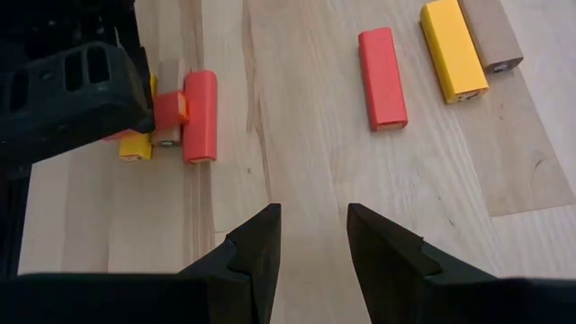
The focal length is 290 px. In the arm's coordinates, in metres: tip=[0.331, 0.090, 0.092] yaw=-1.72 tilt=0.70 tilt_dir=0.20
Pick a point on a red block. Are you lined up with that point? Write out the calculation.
Red block: at (381, 73)
Spot straight below the gripper: (344, 230)
Gap right in the image ≈ 0.032 m
Gap up in the image ≈ 0.107 m
Image right, in the arm's axes = (cos(yaw), sin(yaw)) = (cos(-1.72), sin(-1.72)) = (-0.149, -0.989)
Image up, in the arm's axes = (-sin(yaw), cos(yaw)) = (0.989, -0.149)
Move = gap right · image right + gap up · image up = 0.032 · (-0.149, -0.989) + 0.107 · (0.989, -0.149) = (0.101, -0.048) m
Goal = tip + move = (0.331, 0.090) + (0.101, -0.048) = (0.432, 0.042) m
Distance to move = √(0.101² + (-0.048)²) = 0.112 m
Lined up (within 0.02 m)? 0.112 ≥ 0.02, so no
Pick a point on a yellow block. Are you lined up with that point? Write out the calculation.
Yellow block: at (448, 40)
Spot straight below the gripper: (344, 230)
Gap right in the image ≈ 0.080 m
Gap up in the image ≈ 0.126 m
Image right, in the arm's axes = (cos(yaw), sin(yaw)) = (cos(-1.72), sin(-1.72)) = (-0.149, -0.989)
Image up, in the arm's axes = (-sin(yaw), cos(yaw)) = (0.989, -0.149)
Move = gap right · image right + gap up · image up = 0.080 · (-0.149, -0.989) + 0.126 · (0.989, -0.149) = (0.113, -0.098) m
Goal = tip + move = (0.331, 0.090) + (0.113, -0.098) = (0.444, -0.008) m
Distance to move = √(0.113² + (-0.098)²) = 0.150 m
Lined up (within 0.02 m)? 0.150 ≥ 0.02, so no
